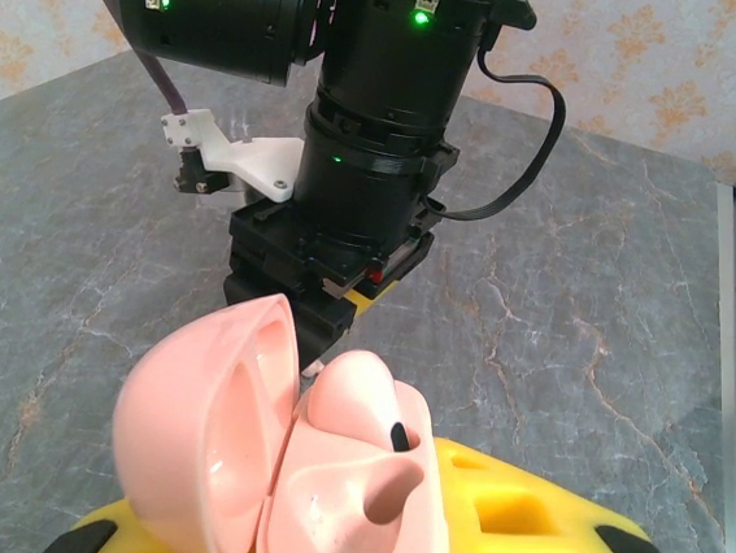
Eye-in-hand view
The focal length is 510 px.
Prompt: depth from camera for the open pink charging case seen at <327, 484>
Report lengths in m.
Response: 0.062 m

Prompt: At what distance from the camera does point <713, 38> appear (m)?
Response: 0.541 m

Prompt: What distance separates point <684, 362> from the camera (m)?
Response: 0.356 m

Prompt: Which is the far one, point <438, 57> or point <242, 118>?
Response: point <242, 118>

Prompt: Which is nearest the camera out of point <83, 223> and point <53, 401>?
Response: point <53, 401>

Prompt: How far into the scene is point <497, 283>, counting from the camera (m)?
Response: 0.395 m

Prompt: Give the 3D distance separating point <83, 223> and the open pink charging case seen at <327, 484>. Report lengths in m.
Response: 0.405 m

